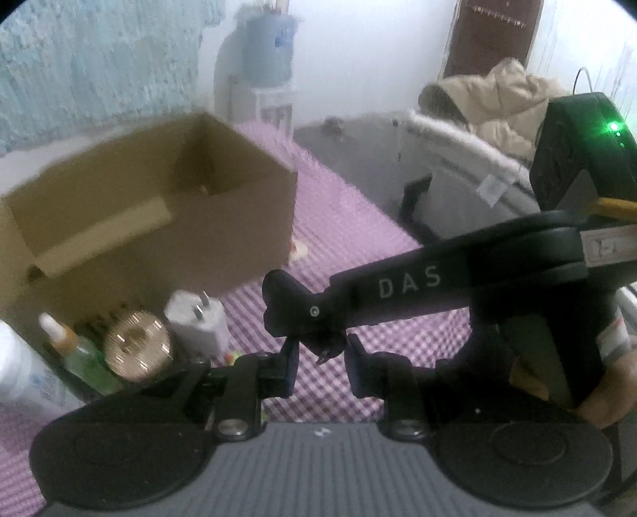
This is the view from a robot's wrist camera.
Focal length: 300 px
Camera distance of the cardboard box at 247,223?
A: 14.6cm
B: 9.1cm
C: 23.2cm
D: 5.7cm
C
When you look at this picture and think about how far things are from the camera, which would you say is nearer, the surface at 168,254 or the surface at 142,63?
A: the surface at 142,63
B: the surface at 168,254
B
How far away does the surface at 474,417 sit from the point where this was shot?
A: 11.2cm
B: 20.9cm
C: 3.2cm
D: 6.0cm
D
Distance between the cardboard box at 247,223 and the surface at 451,502 please
A: 45.9cm
B: 22.7cm
C: 11.2cm
D: 92.8cm
B
What's the camera's distance to the surface at 451,502?
A: 0.3cm
B: 3.6cm
C: 1.6cm
D: 0.7cm
B
Depth reading at the surface at 85,350?
A: 8.0cm
B: 16.0cm
B
